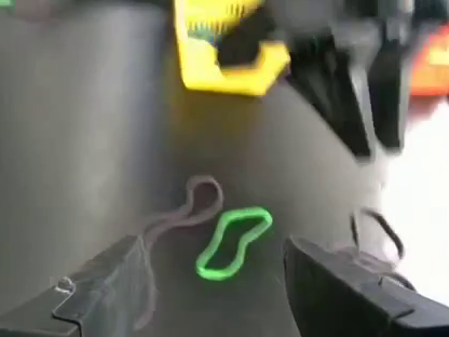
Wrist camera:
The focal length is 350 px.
Measure how far the yellow basket at <205, 17> is from the gripper's fingertips.
A. 402 mm
B. 567 mm
C. 285 mm
A.
